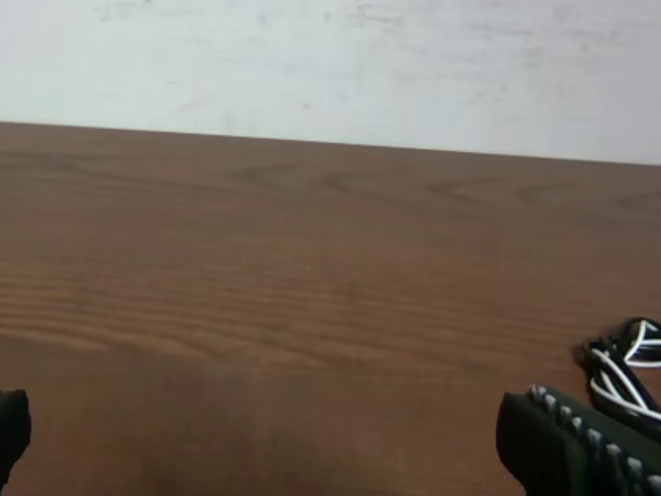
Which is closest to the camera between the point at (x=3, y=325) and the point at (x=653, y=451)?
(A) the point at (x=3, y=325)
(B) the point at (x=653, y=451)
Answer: B
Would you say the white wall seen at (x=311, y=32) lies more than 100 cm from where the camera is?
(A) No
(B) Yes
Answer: A
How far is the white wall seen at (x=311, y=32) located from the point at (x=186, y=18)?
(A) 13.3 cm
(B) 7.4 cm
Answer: A
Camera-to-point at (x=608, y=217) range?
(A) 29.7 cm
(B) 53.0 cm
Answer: B
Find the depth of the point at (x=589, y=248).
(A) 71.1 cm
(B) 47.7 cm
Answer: B
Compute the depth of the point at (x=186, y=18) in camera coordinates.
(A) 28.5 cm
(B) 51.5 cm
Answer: B
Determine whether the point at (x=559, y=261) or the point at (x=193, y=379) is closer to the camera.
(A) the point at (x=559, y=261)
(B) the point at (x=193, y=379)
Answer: B
